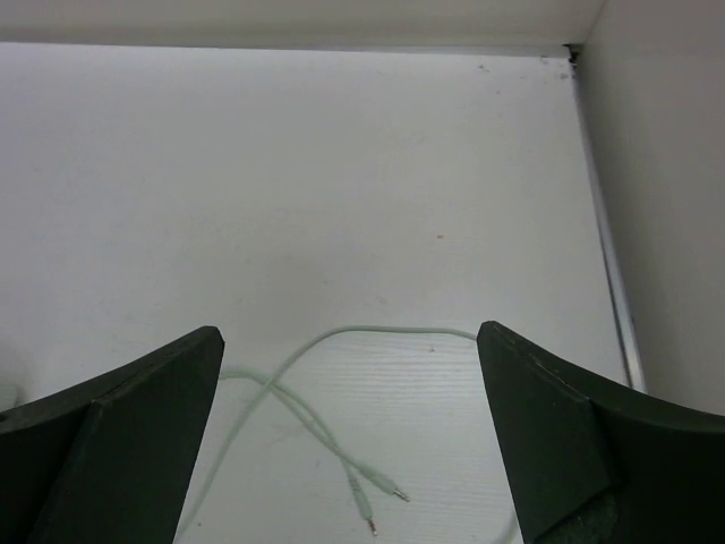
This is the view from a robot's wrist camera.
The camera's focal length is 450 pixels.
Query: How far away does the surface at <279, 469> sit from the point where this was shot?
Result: Around 38.3 cm
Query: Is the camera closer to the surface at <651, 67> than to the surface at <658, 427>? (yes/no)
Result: No
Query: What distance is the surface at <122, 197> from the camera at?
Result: Around 49.3 cm
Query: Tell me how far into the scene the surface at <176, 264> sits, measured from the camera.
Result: Around 46.1 cm
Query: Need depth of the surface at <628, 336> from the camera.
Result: Around 43.6 cm
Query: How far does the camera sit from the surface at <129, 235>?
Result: Around 47.4 cm
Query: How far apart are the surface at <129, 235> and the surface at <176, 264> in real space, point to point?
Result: Around 6.6 cm
